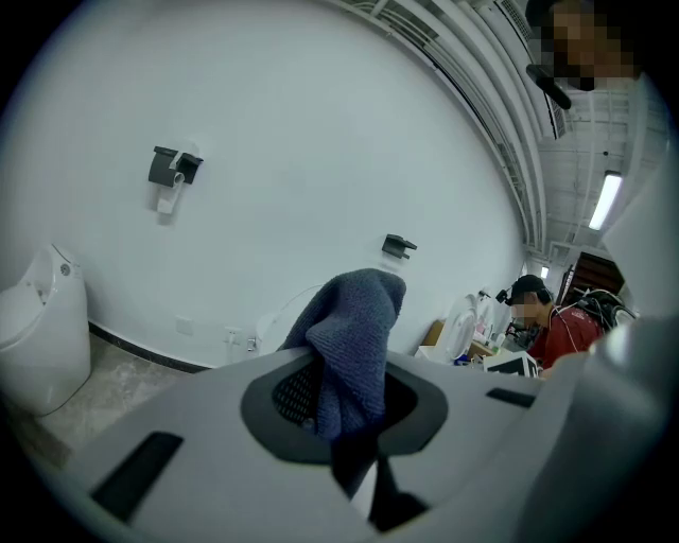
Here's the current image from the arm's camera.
the dark blue cloth seen at <355, 330> range from camera: 77 millimeters
Euclidean distance the point at <349, 244> to the dark blue cloth seen at <355, 330>: 734 millimeters
depth to the point at <225, 310>: 642 millimeters
more distant of the point at <207, 315> / the point at <472, 280>: the point at <472, 280>
depth at the point at <272, 366>: 67 millimeters
